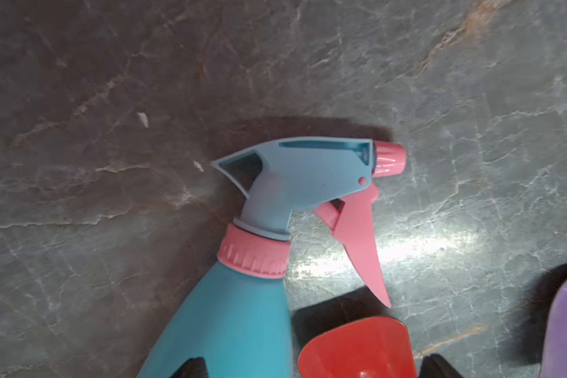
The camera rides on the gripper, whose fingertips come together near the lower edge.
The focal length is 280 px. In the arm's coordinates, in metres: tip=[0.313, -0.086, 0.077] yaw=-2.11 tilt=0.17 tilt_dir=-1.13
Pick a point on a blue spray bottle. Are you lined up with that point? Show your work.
Blue spray bottle: pixel (241, 342)
Where the gripper would land: (302, 267)
Error right in the picture ~ -0.028 m
Error up in the picture ~ -0.003 m
Picture right, in the arm's axes = (cos(yaw), sin(yaw)) = (cos(-2.11), sin(-2.11)) = (-0.513, -0.858)
Picture up, in the arm's axes = (-sin(yaw), cos(yaw)) = (0.858, -0.513)
Move = error right * picture right + error up * picture up = -0.028 * (-0.513, -0.858) + (-0.003) * (0.858, -0.513) = (0.012, 0.026) m
Goal = tip + move = (0.313, -0.086) + (0.012, 0.026) = (0.325, -0.060) m
Length of the move = sqrt(0.012**2 + 0.026**2) = 0.029 m
Lined up (within 0.02 m)? 0.029 >= 0.02, so no
